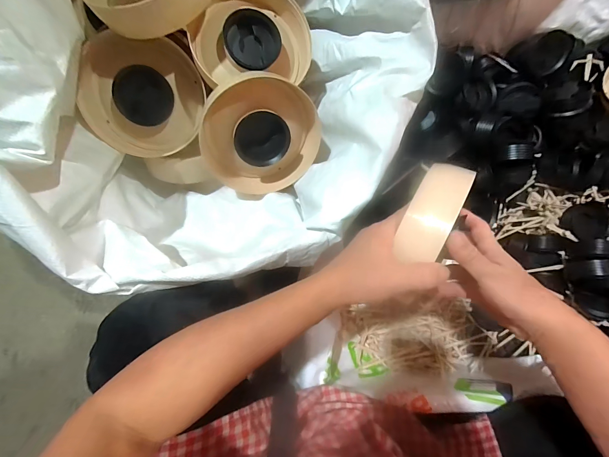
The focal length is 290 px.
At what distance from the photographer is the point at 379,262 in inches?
10.18

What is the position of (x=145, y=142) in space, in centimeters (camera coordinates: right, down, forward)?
(-22.6, -12.3, 41.8)

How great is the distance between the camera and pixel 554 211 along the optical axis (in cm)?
55.3

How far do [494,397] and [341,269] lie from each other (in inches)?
14.45

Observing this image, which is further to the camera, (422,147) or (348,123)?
(422,147)

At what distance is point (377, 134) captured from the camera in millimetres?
366

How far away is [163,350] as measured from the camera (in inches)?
9.39

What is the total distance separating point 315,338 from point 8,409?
752mm

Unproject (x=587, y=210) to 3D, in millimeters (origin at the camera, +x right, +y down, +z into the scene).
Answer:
(521, -33, 540)

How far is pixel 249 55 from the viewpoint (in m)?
0.406

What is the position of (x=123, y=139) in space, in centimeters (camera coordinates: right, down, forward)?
(-26.4, -13.0, 42.6)

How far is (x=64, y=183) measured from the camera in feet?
1.122

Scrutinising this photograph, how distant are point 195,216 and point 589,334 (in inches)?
18.46

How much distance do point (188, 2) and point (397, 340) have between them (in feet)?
1.992

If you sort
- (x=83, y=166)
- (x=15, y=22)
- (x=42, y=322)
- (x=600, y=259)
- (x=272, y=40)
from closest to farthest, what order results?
(x=15, y=22) < (x=83, y=166) < (x=272, y=40) < (x=600, y=259) < (x=42, y=322)

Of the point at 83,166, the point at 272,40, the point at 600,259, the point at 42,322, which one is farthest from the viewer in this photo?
the point at 42,322

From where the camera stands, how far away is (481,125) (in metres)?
0.521

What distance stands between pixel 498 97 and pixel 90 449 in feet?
2.443

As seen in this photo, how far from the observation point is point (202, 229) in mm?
446

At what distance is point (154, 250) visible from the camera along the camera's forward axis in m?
0.331

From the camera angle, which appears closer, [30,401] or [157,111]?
[157,111]

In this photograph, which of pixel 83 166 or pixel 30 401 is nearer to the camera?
pixel 83 166

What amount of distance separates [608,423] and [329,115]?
16.74 inches
